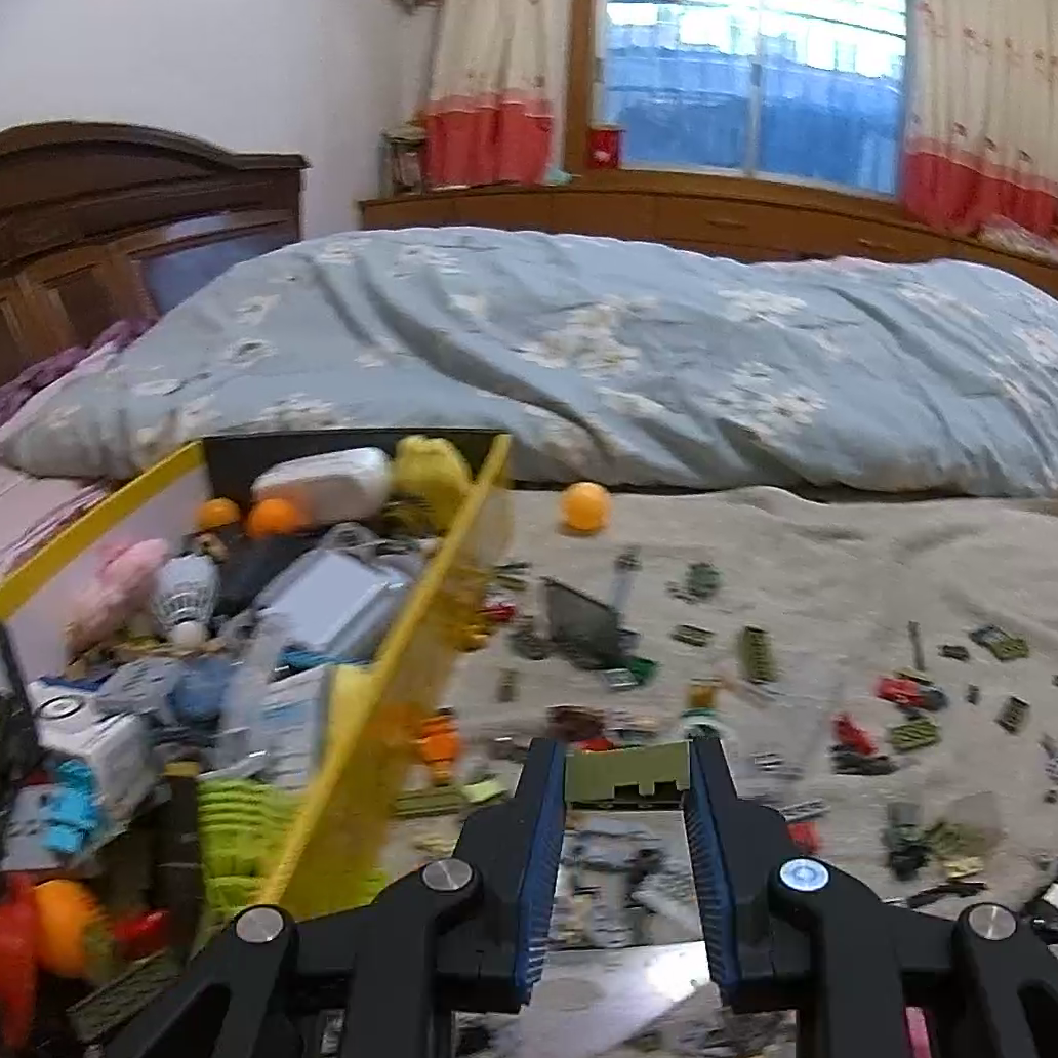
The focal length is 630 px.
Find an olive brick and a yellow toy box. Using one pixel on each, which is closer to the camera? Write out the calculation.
Olive brick: at (628, 773), depth ~ 11.2 cm
Yellow toy box: at (393, 663), depth ~ 25.1 cm
Depths: 11.2 < 25.1
Answer: olive brick
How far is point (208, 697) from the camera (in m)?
0.278
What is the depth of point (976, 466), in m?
0.574
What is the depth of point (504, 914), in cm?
7.2
